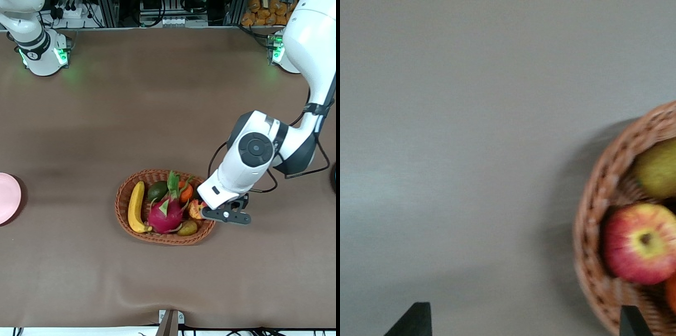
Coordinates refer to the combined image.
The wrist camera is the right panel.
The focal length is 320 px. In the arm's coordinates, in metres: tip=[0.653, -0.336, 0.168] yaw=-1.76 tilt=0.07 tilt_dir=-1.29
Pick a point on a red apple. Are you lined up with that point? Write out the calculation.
Red apple: at (644, 243)
Where the gripper would land: (526, 252)
Offset right in the picture ≈ 0.099 m
Offset up in the picture ≈ 0.020 m
Picture right, in the arm's axes = (cos(yaw), sin(yaw)) = (cos(-1.76), sin(-1.76)) = (-0.188, -0.982)
Picture up, in the arm's axes = (-sin(yaw), cos(yaw)) = (0.982, -0.188)
Move = offset right × picture right + offset up × picture up = 0.099 × (-0.188, -0.982) + 0.020 × (0.982, -0.188) = (0.001, -0.101) m
New position = tip + move = (0.653, -0.336) + (0.001, -0.101) = (0.654, -0.437) m
Length of the move = √(0.001² + (-0.101)²) = 0.101 m
Lined up (within 0.02 m)? 0.101 ≥ 0.02, so no
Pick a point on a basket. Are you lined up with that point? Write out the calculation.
Basket: at (593, 207)
Where the gripper would land: (526, 252)
Offset right in the picture ≈ 0.056 m
Offset up in the picture ≈ 0.052 m
Picture right, in the arm's axes = (cos(yaw), sin(yaw)) = (cos(-1.76), sin(-1.76)) = (-0.188, -0.982)
Picture up, in the arm's axes = (-sin(yaw), cos(yaw)) = (0.982, -0.188)
Move = offset right × picture right + offset up × picture up = 0.056 × (-0.188, -0.982) + 0.052 × (0.982, -0.188) = (0.041, -0.065) m
New position = tip + move = (0.653, -0.336) + (0.041, -0.065) = (0.694, -0.401) m
Length of the move = √(0.041² + (-0.065)²) = 0.077 m
Lined up (within 0.02 m)? 0.077 ≥ 0.02, so no
